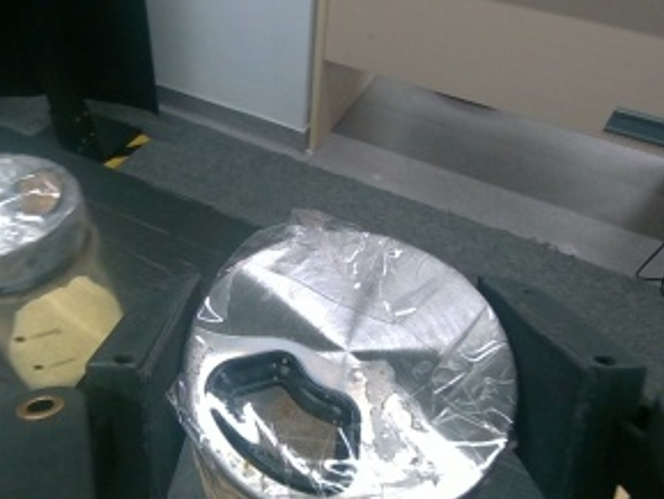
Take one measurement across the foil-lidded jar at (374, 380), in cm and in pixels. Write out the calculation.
Real size ≈ 5.5 cm
Endpoints: (175, 380), (515, 380)
Size in pixels = 515 − 175 = 340 px
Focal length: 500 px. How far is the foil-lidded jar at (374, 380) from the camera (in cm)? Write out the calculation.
Distance = focal length × real size / size in pixels = 500 × 5.5 / 340 = 8.1 cm
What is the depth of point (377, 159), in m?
1.895
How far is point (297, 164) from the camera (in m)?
1.810
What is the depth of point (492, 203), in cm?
175.5
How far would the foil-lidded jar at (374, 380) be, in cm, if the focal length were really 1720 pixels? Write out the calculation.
Distance = focal length × real size / size in pixels = 1720 × 5.5 / 340 = 27.8 cm
